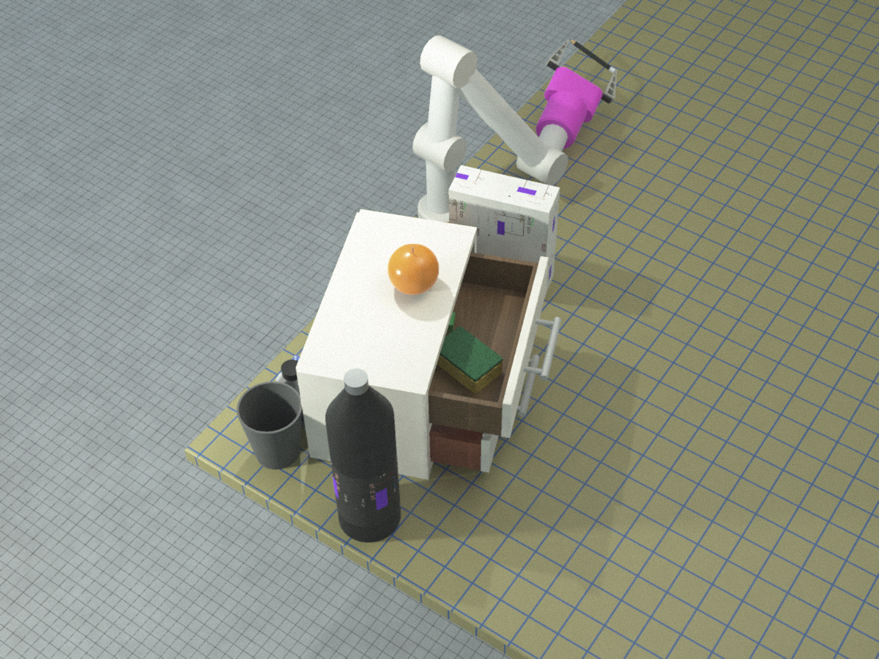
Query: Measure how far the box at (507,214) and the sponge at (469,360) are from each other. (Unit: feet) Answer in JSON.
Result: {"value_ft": 0.9}
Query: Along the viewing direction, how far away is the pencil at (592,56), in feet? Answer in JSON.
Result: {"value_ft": 7.7}
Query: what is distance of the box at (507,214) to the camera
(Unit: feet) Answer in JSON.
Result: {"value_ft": 6.5}
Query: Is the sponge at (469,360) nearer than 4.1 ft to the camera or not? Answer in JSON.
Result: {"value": false}
